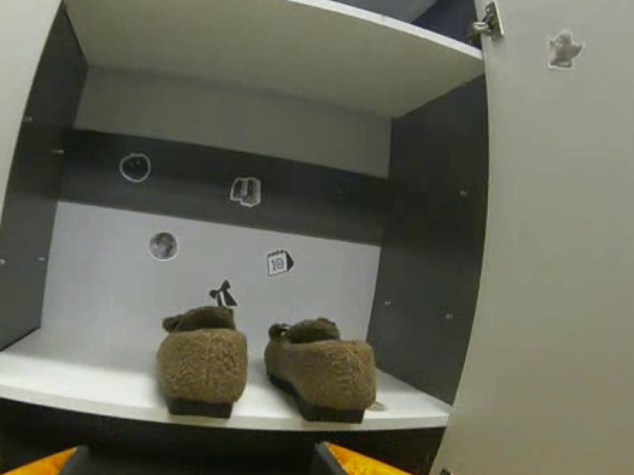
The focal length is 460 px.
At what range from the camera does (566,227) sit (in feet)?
1.146

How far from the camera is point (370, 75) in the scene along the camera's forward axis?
0.565m

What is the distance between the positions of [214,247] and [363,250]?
231mm

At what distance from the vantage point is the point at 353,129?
0.696 metres

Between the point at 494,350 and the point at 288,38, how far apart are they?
444mm

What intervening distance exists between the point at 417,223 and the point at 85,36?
52.5cm

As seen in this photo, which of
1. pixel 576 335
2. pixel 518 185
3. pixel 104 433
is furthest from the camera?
pixel 104 433

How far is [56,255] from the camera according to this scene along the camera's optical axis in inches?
21.88

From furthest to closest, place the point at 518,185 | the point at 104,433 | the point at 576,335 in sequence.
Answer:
the point at 104,433, the point at 518,185, the point at 576,335

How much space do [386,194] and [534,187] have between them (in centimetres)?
33.2

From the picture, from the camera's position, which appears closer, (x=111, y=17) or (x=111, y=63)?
(x=111, y=17)

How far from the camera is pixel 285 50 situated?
0.519 meters

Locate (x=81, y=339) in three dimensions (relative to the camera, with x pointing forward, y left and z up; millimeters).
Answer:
(535, 312, -158)

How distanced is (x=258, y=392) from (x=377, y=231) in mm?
366

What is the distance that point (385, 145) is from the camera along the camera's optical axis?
0.715 m

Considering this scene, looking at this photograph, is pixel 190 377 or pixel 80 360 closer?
pixel 190 377

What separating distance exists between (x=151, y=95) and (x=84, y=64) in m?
0.116

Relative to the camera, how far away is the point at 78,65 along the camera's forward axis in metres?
0.519

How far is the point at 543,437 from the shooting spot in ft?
1.038

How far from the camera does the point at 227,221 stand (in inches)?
25.03

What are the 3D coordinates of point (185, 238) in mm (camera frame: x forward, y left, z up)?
(616, 184, -2)

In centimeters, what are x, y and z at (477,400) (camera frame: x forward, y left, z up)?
(41.5, -17.1, -18.2)

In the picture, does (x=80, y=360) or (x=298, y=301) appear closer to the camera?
(x=80, y=360)
